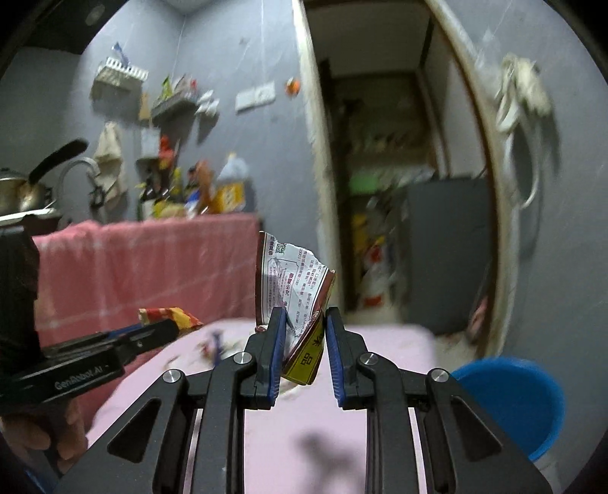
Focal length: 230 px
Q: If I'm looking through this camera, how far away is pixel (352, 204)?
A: 1763 mm
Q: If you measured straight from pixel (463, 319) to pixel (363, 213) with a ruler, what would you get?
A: 1055 mm
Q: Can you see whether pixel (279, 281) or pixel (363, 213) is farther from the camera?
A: pixel (363, 213)
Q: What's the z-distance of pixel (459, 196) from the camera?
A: 956 mm
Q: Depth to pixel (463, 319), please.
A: 1033 mm
